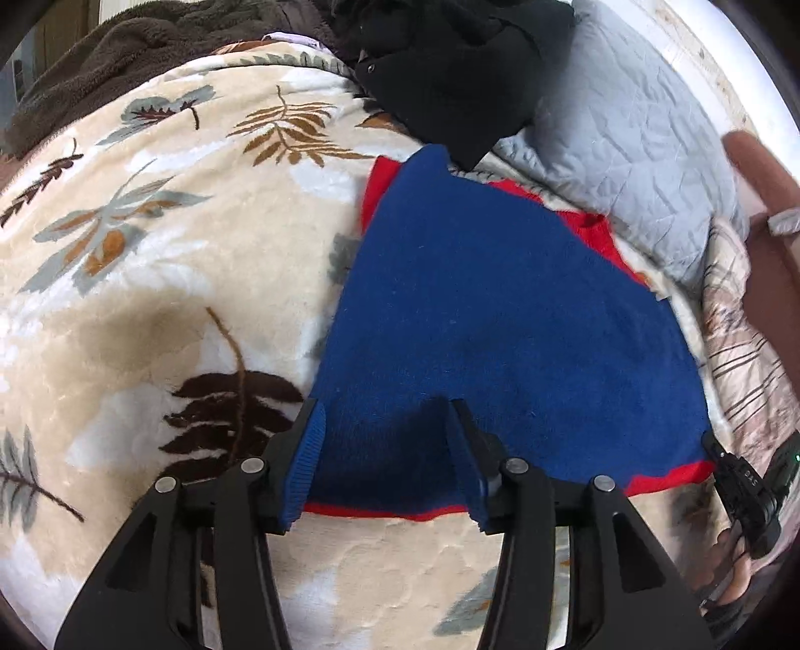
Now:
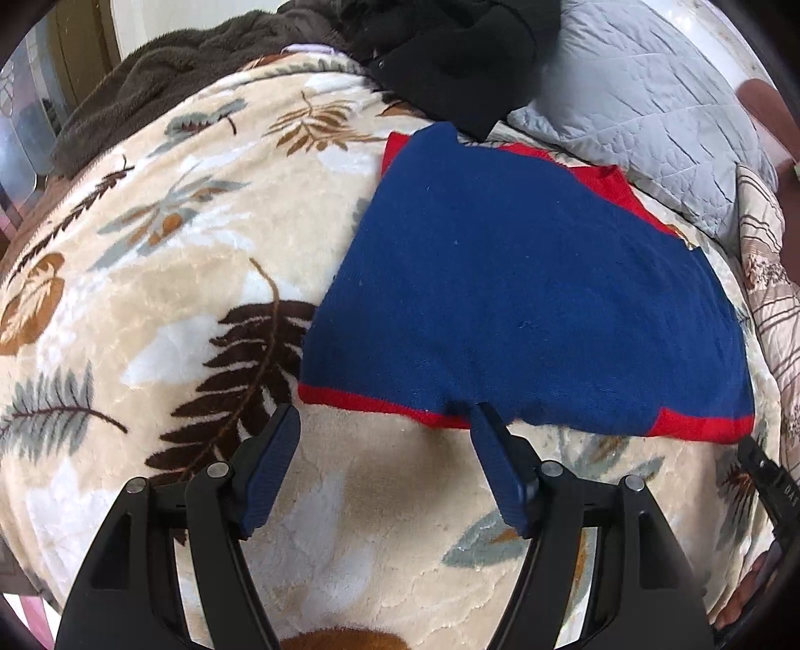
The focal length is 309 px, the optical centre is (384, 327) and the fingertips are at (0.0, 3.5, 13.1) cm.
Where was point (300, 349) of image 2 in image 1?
[273, 433]
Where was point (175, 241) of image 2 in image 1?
[116, 276]
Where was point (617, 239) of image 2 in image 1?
[599, 294]
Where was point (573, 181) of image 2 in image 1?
[559, 226]
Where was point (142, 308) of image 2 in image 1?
[81, 371]
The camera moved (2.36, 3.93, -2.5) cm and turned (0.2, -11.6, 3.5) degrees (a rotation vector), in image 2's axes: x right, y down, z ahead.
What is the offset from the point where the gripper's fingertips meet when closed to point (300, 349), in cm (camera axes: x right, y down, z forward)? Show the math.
Match in image 1: (273, 433)
Lens distortion: too large to triangulate
Depth by eye: about 15.5 cm
Right of the camera: about -4.4 cm
Down from the camera: about 1.1 cm
From the fingertips = (right, down, depth) - fingertips = (-4.4, 1.1, 15.5) - (0.0, 3.5, 13.1) = (-4.4, -2.4, 2.4) cm
Between the fingers? no
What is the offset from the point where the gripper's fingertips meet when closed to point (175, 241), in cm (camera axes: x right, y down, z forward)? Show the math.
Match in image 1: (116, 276)
Lens distortion: too large to triangulate
Depth by eye: about 16.8 cm
Right of the camera: about -14.2 cm
Down from the camera: about -5.8 cm
From the fingertips = (right, down, depth) - fingertips = (-14.2, -5.8, 16.8) - (0.0, 3.5, 13.1) = (-14.2, -9.3, 3.7) cm
Between the fingers? no
